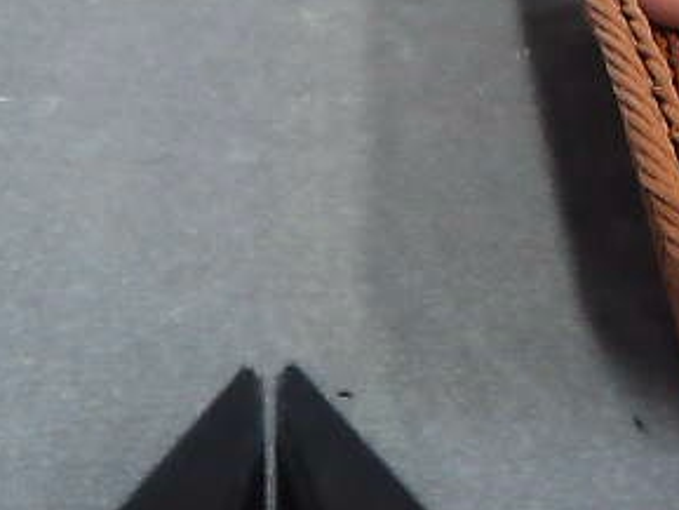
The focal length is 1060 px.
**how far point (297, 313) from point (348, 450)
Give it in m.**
0.194 meters.

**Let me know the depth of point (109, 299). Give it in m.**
0.293 meters.

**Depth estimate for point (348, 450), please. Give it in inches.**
4.0 inches.

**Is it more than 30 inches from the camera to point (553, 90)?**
No.

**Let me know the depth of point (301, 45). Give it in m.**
0.404 meters.

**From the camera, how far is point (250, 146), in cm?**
35.2 centimeters.

